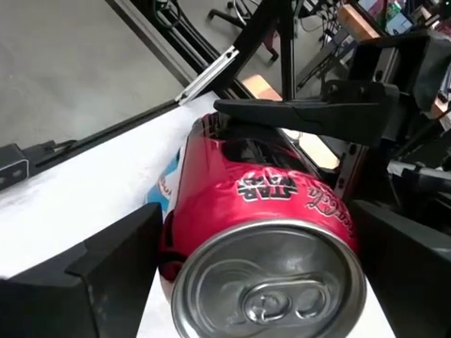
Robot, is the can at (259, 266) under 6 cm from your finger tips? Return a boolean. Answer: true
